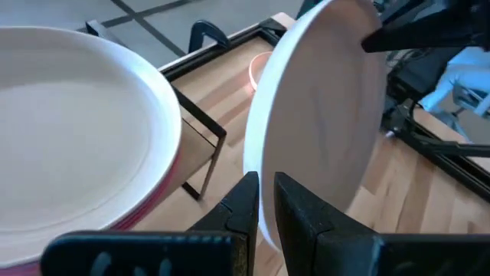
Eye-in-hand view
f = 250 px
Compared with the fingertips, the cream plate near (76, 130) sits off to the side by 14.7 centimetres left.
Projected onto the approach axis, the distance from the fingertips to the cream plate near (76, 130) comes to 9.2 centimetres.
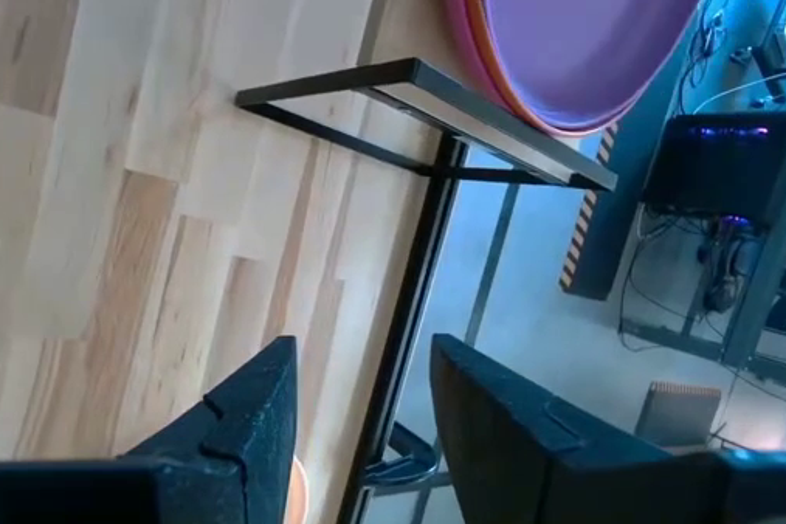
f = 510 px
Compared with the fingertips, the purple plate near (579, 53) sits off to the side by 14.3 centimetres right.
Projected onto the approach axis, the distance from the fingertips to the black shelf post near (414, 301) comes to 35.8 centimetres.
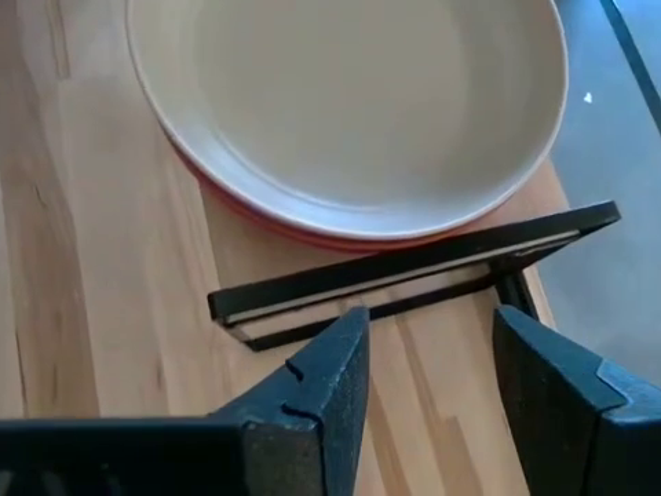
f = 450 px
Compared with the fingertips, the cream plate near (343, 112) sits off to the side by 3.5 centimetres left.
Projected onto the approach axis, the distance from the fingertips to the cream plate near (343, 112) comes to 12.9 centimetres.
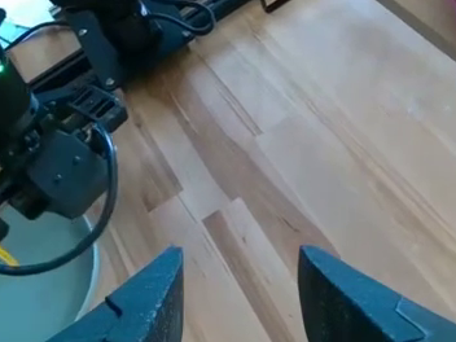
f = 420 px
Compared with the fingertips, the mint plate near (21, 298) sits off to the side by 20.1 centimetres left.
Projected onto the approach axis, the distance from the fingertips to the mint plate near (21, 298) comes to 27.3 centimetres.
